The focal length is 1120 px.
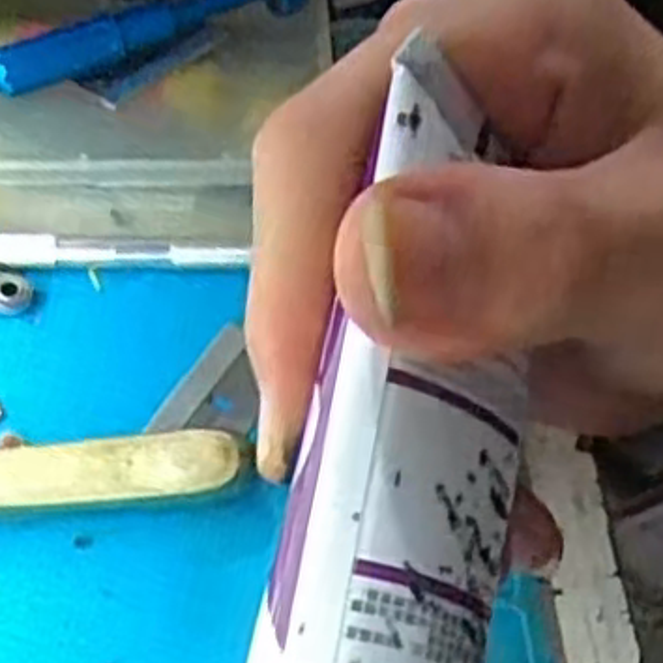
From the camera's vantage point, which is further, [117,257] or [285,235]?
[117,257]

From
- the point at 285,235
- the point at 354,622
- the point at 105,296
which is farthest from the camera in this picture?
the point at 105,296

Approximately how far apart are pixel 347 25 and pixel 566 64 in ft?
0.49

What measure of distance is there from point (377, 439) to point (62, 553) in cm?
10.0

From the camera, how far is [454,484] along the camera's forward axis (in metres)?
0.14

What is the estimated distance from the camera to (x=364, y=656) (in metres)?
0.13

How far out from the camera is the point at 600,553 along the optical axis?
22.4 centimetres

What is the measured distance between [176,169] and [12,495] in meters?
0.08

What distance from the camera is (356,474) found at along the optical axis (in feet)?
0.45

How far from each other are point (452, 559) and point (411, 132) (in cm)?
5.7

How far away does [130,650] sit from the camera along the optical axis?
0.669 ft

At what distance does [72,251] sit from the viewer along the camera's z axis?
25.8 cm

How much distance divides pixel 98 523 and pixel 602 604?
98 millimetres

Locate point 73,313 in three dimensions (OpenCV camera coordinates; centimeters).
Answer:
(-5.9, -0.4, 25.5)

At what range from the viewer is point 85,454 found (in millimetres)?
215

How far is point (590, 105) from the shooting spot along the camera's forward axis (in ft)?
0.56

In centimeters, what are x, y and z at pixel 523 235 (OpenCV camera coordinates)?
(2.4, -1.2, 14.0)

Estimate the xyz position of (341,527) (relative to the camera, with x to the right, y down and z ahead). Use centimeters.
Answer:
(0.1, 2.4, 13.5)

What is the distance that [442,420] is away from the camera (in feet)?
0.47

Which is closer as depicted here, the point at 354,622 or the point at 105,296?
the point at 354,622

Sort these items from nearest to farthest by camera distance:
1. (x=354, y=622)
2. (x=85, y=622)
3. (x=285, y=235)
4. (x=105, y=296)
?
(x=354, y=622)
(x=285, y=235)
(x=85, y=622)
(x=105, y=296)

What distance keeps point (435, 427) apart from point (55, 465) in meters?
0.10

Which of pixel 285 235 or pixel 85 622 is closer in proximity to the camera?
pixel 285 235
